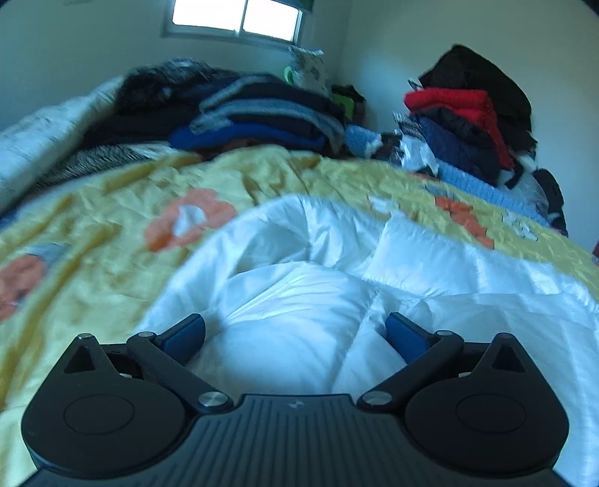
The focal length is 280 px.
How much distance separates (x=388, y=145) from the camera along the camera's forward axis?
0.611 meters

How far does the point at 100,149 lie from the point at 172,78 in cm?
23.6

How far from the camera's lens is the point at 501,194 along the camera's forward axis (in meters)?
0.550

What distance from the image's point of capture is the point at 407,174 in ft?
1.638

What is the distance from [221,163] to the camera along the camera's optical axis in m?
0.314

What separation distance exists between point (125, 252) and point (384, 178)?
14.89 inches

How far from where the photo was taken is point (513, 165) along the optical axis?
1211mm

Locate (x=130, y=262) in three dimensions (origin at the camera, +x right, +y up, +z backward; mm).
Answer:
(-134, -10, -200)

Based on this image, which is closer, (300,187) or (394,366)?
(394,366)

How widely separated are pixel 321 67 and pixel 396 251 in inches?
77.75

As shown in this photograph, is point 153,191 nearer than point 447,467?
No

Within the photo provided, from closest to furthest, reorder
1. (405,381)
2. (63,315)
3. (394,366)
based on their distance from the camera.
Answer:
(405,381) → (394,366) → (63,315)

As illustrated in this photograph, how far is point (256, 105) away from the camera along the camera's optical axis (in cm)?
42.0

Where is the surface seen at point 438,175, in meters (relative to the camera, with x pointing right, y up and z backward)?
(0.376, 0.195, -0.650)

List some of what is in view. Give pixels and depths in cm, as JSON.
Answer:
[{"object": "crinkled yellow bedspread", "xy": [112, 240], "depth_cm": 23.2}]

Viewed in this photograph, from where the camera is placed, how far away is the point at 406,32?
1671 mm

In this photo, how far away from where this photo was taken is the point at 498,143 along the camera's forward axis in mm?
1120

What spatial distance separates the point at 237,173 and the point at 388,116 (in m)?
2.241
